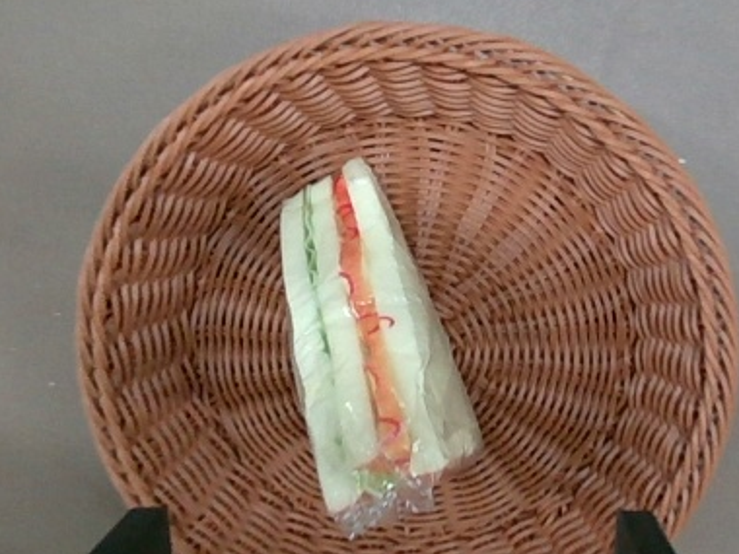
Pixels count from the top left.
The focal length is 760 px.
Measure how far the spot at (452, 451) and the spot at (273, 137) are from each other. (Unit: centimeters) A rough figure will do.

17 cm.

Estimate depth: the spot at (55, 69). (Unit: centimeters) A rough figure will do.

38 cm.

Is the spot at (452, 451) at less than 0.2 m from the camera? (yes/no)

No.

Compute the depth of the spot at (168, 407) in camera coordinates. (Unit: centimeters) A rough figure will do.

38 cm.

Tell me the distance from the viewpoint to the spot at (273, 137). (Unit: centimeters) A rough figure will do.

35 cm.

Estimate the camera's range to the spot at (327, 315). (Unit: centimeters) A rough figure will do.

30 cm.

